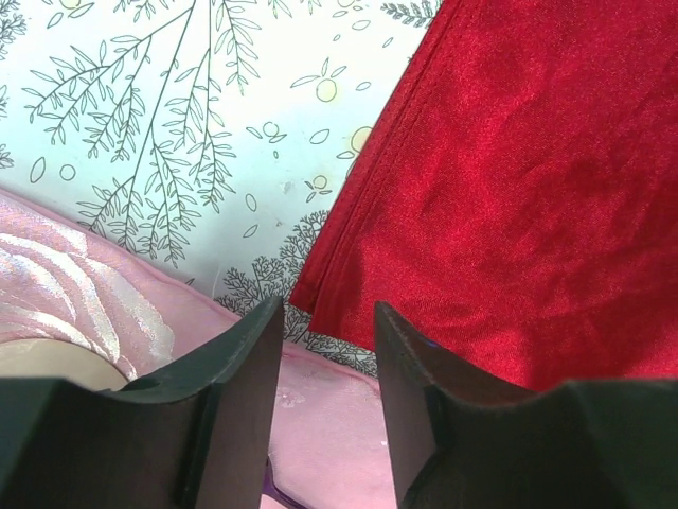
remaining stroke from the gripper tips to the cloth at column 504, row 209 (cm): 5
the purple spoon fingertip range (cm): 11
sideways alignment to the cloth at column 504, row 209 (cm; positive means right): 8
